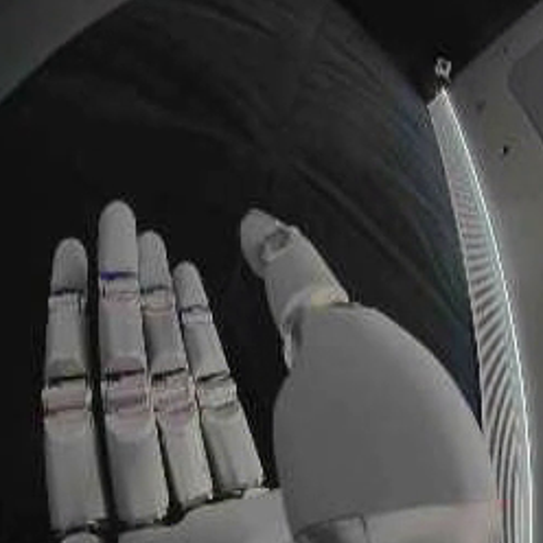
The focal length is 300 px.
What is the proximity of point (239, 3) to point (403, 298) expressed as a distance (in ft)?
4.416

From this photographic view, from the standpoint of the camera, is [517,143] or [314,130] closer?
[314,130]

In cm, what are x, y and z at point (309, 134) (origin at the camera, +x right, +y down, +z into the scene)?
(14.4, -41.8, 108.6)

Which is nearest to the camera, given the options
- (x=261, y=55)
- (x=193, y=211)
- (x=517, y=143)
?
(x=193, y=211)

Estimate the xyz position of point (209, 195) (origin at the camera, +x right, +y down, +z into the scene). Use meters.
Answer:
(-0.152, -0.151, 0.716)

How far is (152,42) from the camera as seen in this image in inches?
32.74

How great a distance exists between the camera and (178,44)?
0.898 m

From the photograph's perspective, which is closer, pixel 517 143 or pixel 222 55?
pixel 222 55

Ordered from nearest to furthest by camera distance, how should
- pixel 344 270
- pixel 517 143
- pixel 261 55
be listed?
pixel 344 270, pixel 261 55, pixel 517 143

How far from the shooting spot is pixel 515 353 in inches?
47.55

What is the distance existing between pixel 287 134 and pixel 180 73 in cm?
39.3

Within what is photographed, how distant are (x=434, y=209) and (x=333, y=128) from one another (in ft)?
2.353

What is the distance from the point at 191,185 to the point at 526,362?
1.638 meters

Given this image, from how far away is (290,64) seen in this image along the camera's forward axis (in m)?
1.256

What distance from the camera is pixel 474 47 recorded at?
2.350 metres

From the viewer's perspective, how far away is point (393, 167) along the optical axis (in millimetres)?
1386

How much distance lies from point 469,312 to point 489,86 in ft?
6.501

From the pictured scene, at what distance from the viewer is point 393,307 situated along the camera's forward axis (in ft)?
3.064

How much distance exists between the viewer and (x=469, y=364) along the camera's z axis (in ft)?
3.534

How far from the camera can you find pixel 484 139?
1.955 meters

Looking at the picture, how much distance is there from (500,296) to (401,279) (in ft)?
2.948

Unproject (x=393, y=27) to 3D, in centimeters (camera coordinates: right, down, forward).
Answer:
(120.7, -201.7, 253.9)

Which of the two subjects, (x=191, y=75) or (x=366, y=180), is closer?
(x=191, y=75)
